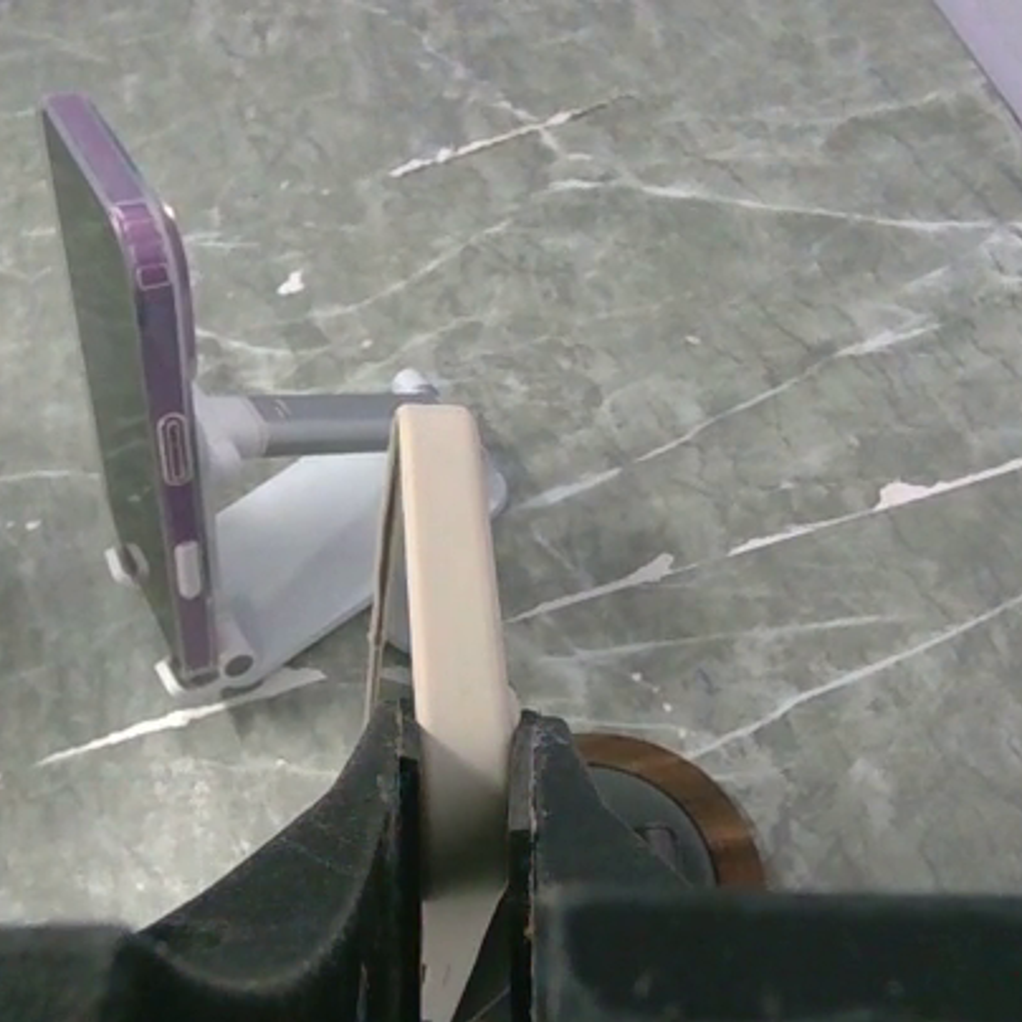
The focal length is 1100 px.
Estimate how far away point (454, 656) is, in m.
0.133
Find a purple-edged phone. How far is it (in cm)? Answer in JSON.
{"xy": [122, 241], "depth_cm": 22.3}
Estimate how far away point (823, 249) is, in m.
0.373
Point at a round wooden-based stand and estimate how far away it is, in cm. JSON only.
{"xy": [658, 790], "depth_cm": 28.7}
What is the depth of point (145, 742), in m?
0.345
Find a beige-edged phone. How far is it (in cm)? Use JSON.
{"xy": [436, 524], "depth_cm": 14.3}
